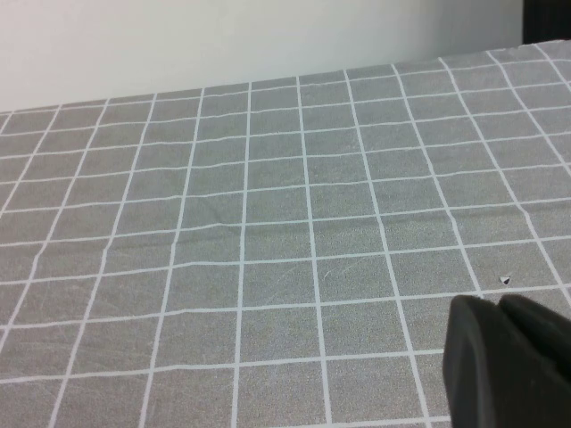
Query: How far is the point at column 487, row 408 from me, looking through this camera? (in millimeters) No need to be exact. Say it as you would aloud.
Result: sixty-eight millimetres
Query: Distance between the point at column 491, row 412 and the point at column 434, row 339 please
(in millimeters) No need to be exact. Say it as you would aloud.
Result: two hundred fifty millimetres
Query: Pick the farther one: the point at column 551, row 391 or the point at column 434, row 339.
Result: the point at column 434, row 339
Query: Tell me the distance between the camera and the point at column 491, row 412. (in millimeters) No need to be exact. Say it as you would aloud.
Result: sixty-six millimetres
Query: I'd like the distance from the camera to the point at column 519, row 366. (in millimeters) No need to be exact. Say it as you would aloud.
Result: seventy-nine millimetres
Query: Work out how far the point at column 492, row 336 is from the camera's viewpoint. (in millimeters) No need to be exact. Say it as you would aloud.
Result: ninety millimetres
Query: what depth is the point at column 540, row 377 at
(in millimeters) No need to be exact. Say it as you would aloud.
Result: seventy-six millimetres
